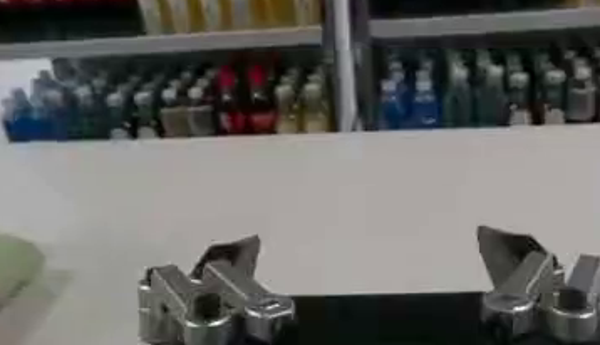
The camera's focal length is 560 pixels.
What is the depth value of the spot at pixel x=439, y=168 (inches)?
Looks like 19.5 in.
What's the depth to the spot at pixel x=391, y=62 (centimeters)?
Roughly 141.2 cm.
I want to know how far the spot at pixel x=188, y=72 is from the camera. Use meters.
Approximately 1.521 m.
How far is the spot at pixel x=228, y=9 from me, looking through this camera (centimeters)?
Depth: 127.7 cm.
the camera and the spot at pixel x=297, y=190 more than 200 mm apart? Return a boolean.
true
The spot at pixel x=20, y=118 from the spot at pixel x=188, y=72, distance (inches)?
I get 17.1 in.
